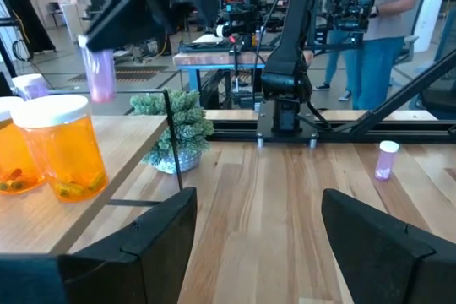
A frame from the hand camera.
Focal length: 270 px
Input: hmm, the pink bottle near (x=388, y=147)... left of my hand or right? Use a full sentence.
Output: In the photo, the pink bottle near (x=388, y=147) is found to the right of the gripper.
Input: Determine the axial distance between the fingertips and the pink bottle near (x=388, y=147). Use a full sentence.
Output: The fingertips would draw level with the pink bottle near (x=388, y=147) after a forward move of 30.9 cm.
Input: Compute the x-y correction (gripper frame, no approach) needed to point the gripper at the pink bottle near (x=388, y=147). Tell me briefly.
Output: Shift 22.2 cm right and 8.0 cm down.
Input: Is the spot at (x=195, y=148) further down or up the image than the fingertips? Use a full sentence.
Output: The spot at (x=195, y=148) is further up in the image.
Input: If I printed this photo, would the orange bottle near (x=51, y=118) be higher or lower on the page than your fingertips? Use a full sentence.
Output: The orange bottle near (x=51, y=118) is higher in the photo.
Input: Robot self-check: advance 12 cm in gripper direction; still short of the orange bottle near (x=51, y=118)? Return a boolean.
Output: False
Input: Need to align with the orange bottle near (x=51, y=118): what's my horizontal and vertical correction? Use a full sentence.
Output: Relative to where the gripper currently aims, the orange bottle near (x=51, y=118) lies 13.0 cm left and 1.8 cm up.
